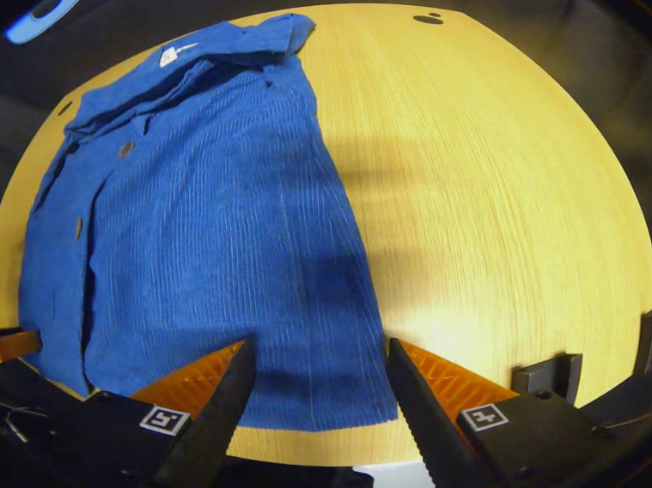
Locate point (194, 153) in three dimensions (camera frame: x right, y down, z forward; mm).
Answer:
(-107, -85, 195)

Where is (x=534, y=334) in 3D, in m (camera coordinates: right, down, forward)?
(0.144, 0.070, 0.138)

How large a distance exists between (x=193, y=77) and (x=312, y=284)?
27.0 centimetres

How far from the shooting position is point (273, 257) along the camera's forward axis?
0.160 metres

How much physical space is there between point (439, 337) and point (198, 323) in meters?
0.146

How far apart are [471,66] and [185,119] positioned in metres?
0.334

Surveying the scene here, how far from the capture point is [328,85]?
23.1 centimetres

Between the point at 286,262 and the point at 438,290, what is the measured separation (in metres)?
0.094

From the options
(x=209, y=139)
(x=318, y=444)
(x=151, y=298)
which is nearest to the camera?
(x=318, y=444)

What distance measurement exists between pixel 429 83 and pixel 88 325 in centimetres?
39.9

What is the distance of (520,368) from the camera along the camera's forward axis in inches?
5.22

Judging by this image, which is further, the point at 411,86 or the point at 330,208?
the point at 411,86

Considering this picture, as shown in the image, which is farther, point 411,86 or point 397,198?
point 411,86

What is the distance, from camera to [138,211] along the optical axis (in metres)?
0.178

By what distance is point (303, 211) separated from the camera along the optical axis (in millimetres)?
170

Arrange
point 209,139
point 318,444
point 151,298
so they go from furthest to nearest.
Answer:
point 209,139 > point 151,298 > point 318,444

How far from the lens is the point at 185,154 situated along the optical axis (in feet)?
0.641

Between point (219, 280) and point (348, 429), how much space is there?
0.133 metres

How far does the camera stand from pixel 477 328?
146mm

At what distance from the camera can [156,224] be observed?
0.172 metres

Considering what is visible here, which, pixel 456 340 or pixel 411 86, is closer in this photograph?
pixel 456 340

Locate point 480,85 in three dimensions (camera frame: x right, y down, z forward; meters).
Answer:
(0.174, -0.199, 0.220)

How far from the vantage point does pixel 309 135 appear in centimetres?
19.3
